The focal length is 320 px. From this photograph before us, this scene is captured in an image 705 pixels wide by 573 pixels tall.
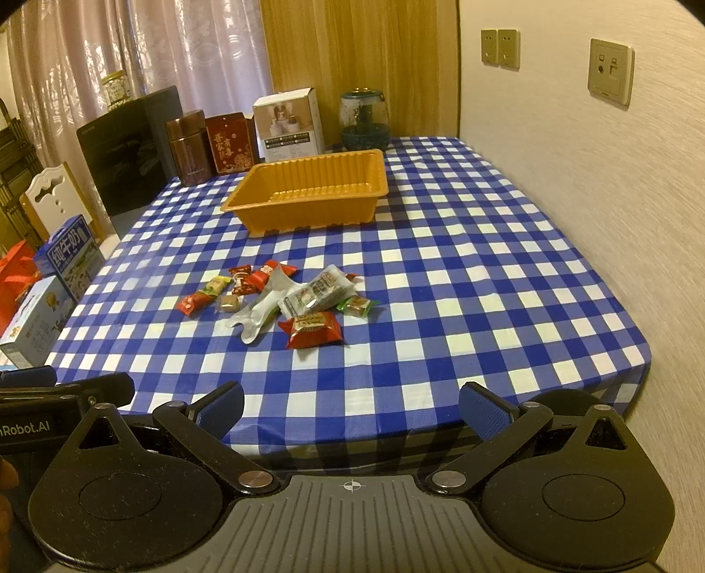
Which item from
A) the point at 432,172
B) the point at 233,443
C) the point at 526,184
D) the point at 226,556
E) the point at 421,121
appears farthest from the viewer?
the point at 421,121

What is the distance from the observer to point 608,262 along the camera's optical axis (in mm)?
364

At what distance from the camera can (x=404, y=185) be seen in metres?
0.62

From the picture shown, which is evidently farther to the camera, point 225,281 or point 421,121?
point 421,121

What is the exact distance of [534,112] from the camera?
0.46 m

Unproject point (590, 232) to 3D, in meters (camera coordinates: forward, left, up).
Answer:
(0.397, -0.363, 0.110)

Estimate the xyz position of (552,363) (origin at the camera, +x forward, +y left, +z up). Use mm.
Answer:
(297, -211, -61)

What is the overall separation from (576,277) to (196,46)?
1.83 metres

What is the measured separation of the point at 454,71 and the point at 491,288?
702 millimetres

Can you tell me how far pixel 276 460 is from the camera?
28.4cm

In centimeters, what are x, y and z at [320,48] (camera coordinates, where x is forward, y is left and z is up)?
(64.7, 8.0, 65.1)

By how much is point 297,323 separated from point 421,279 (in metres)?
0.17

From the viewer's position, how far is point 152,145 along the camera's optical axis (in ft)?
2.69

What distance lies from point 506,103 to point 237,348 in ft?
2.25

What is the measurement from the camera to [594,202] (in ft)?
1.22

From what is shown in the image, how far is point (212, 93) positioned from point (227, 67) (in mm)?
161

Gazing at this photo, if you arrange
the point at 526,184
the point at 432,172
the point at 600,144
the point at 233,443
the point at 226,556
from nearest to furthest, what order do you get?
the point at 226,556 → the point at 233,443 → the point at 600,144 → the point at 526,184 → the point at 432,172

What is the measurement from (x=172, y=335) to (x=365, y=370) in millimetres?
257

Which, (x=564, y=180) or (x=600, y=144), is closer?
(x=600, y=144)

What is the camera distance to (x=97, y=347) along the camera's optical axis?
1.224 feet

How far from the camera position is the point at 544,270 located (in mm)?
404

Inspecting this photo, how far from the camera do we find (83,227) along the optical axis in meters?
0.82

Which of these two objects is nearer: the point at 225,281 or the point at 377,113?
the point at 225,281
